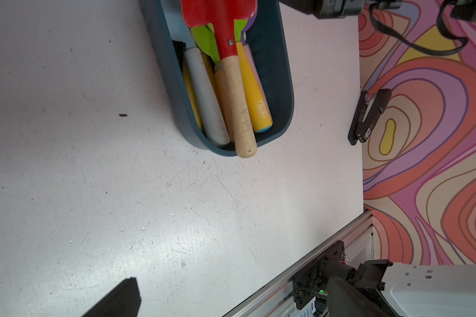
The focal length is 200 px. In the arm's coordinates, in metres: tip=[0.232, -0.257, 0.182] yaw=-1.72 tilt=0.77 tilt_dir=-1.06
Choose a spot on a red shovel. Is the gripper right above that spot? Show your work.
Red shovel: at (201, 11)
Spot straight below the gripper: (141, 221)
Error right in the picture ≈ 0.030 m
Error up in the picture ≈ 0.182 m
Picture right, in the arm's axes = (cos(yaw), sin(yaw)) = (cos(-1.72), sin(-1.72)) = (-0.149, -0.989)
Picture up, in the arm's axes = (-sin(yaw), cos(yaw)) = (0.989, -0.149)
Move = error right · picture right + error up · picture up = 0.030 · (-0.149, -0.989) + 0.182 · (0.989, -0.149) = (0.176, -0.057) m
Goal = tip + move = (0.232, -0.257) + (0.176, -0.057) = (0.408, -0.314) m
Distance to move = √(0.176² + (-0.057)²) = 0.185 m
Lined up (within 0.02 m)? 0.185 ≥ 0.02, so no
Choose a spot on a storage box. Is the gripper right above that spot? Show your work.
Storage box: at (265, 35)
Spot straight below the gripper: (141, 221)
Error right in the picture ≈ 0.155 m
Error up in the picture ≈ 0.230 m
Picture right, in the arm's axes = (cos(yaw), sin(yaw)) = (cos(-1.72), sin(-1.72)) = (-0.149, -0.989)
Picture up, in the arm's axes = (-sin(yaw), cos(yaw)) = (0.989, -0.149)
Move = error right · picture right + error up · picture up = 0.155 · (-0.149, -0.989) + 0.230 · (0.989, -0.149) = (0.204, -0.188) m
Goal = tip + move = (0.232, -0.257) + (0.204, -0.188) = (0.436, -0.445) m
Distance to move = √(0.204² + (-0.188)²) = 0.277 m
Lined up (within 0.02 m)? 0.277 ≥ 0.02, so no
